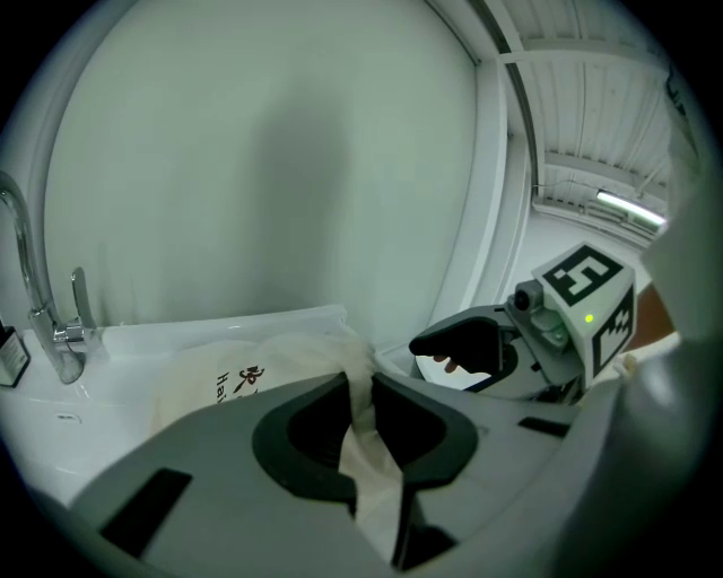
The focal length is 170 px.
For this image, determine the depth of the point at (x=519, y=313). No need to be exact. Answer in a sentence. The point at (x=519, y=313) is at a depth of 121 mm.
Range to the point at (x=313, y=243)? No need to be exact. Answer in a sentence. The point at (x=313, y=243) is at a depth of 428 mm.
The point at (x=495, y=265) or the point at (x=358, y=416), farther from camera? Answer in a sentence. Depth comparison of the point at (x=495, y=265) and the point at (x=358, y=416): the farther is the point at (x=495, y=265).
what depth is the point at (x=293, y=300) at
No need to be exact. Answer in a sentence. The camera is separated from the point at (x=293, y=300) by 447 mm.
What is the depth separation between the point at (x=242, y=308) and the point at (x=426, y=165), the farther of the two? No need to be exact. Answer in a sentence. Measured from the camera, the point at (x=426, y=165) sits behind the point at (x=242, y=308) by 206 mm.
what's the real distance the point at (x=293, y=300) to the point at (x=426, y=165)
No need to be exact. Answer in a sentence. Measured in 3D, the distance from the point at (x=293, y=300) to the point at (x=426, y=165) is 705 mm.
